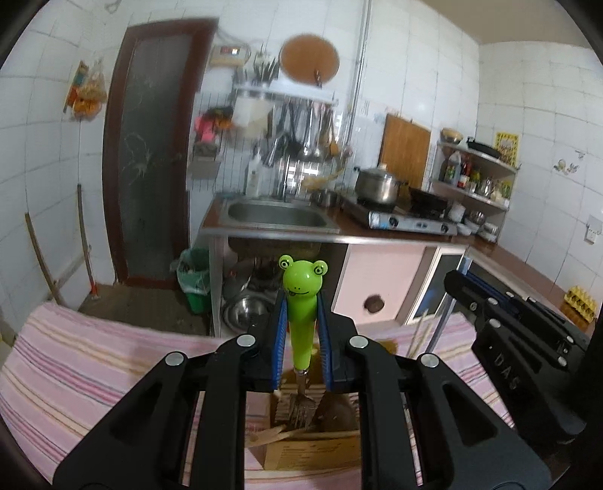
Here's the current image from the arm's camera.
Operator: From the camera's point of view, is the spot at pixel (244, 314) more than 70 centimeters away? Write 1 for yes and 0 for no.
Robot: 1
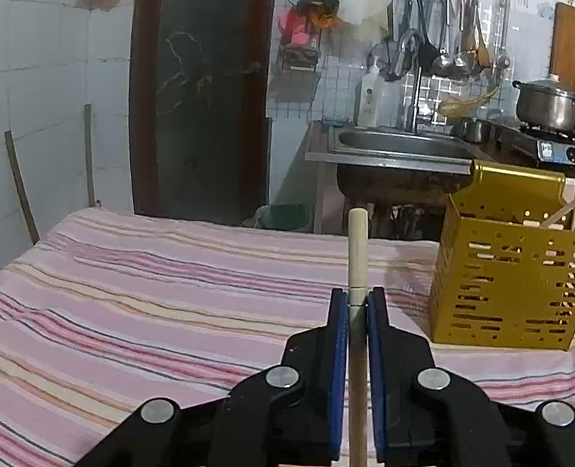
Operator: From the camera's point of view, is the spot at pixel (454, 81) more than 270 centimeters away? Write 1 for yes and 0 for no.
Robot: 0
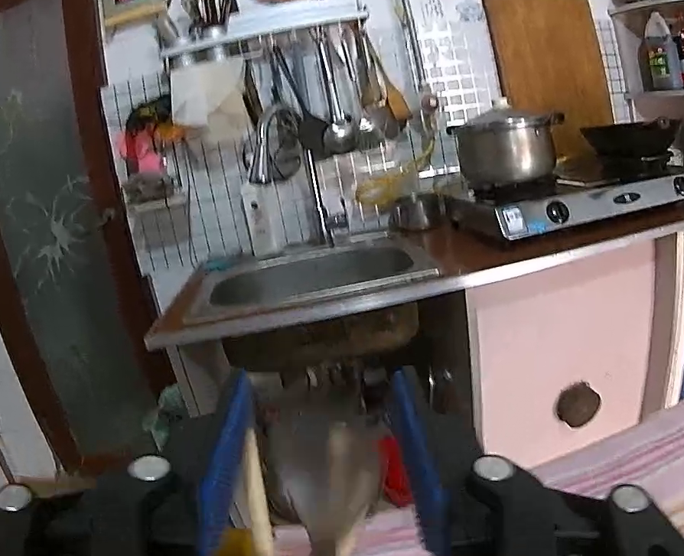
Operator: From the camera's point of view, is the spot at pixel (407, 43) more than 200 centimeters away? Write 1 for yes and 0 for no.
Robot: 0
